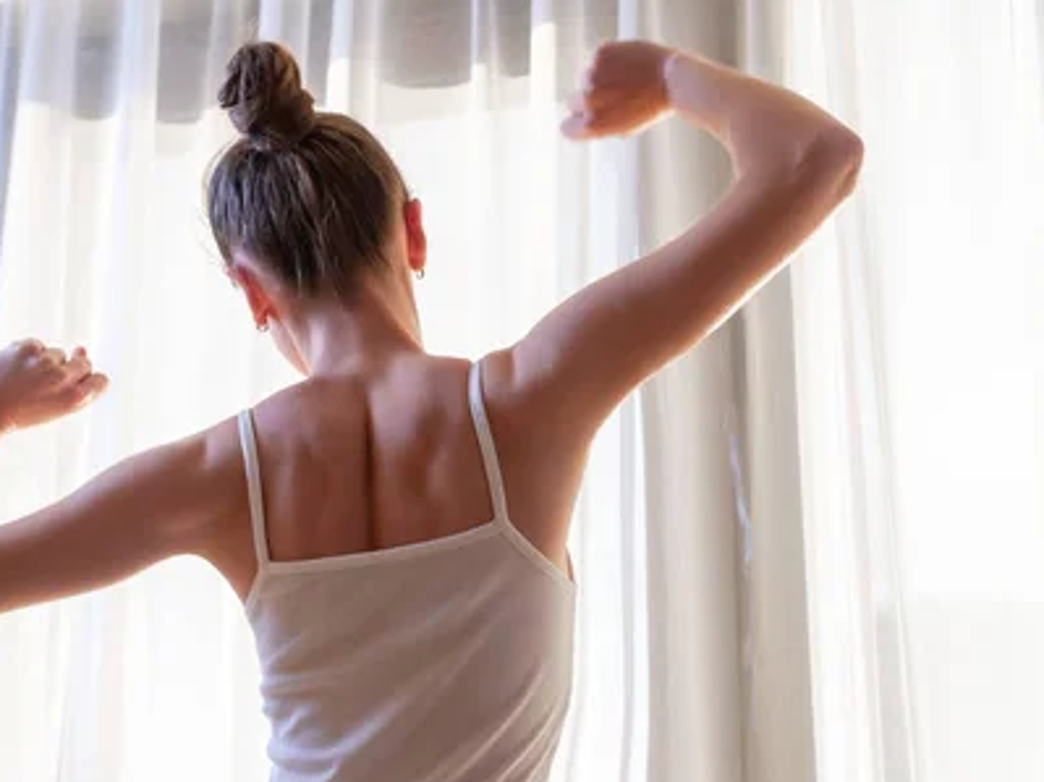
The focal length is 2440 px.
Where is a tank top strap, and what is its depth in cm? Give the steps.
Position in the image: (487, 445)
Edge pixels: (472, 367), (503, 521)
Size in pixels = sqrt((503 - 472)^2 + (521 - 367)^2) = 157 px
True size: about 13.3 cm
Depth = focal length * true size / size in pixels = 2440 * 13.3 / 157 = 206.7 cm
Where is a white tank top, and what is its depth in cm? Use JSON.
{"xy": [401, 759], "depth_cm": 202.0}
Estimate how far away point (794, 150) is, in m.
2.070
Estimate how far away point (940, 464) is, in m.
2.631
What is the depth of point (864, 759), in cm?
257.8
